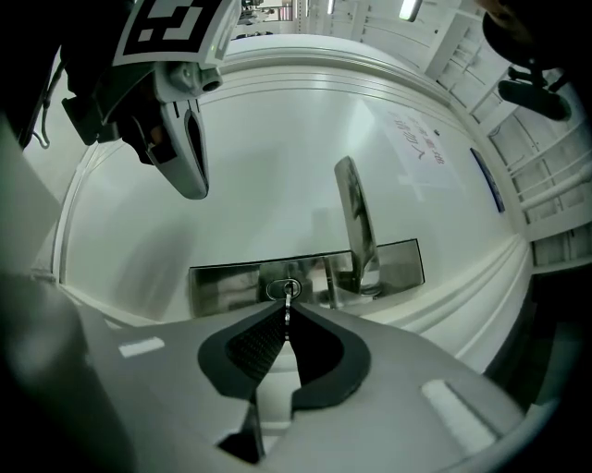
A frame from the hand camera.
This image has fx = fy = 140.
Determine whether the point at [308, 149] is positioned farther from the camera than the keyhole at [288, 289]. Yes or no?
yes
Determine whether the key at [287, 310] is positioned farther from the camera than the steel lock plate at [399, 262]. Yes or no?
no
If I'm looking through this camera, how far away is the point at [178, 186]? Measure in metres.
0.12
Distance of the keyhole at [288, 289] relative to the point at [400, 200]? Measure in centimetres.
22
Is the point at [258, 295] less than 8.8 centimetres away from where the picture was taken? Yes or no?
no
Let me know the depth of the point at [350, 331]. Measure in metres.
0.06
